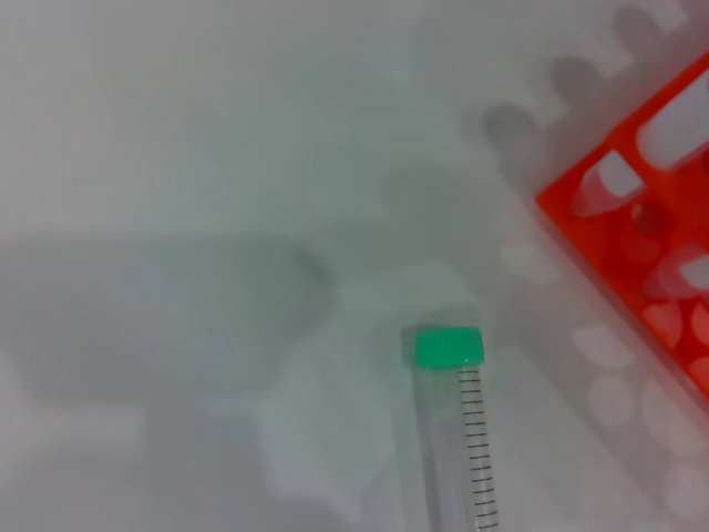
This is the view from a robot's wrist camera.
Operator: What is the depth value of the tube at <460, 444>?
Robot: About 21.5 cm
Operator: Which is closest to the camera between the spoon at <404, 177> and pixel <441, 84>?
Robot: No spoon in view
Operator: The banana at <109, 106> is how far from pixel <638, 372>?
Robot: Can't see any banana
